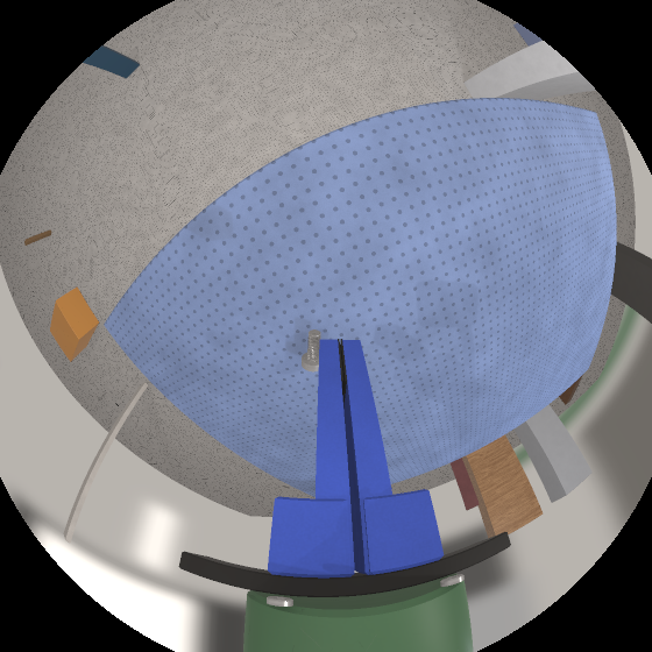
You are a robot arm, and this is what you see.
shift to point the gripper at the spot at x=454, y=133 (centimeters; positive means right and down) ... 10.8, -16.3
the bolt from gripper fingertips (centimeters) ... 9.5
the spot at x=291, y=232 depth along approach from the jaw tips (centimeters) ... 8.8
